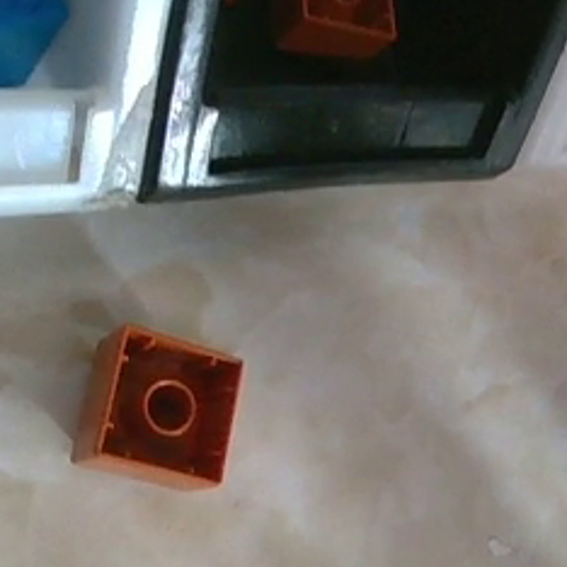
**To be centred horizontally in the shot, must the orange-brown lego at [156, 425] move to the right or to the left?**
Right.

**Is the orange-brown lego at [156, 425] narrow enough to fit between gripper fingers opened all the way to 1 cm?**
No.

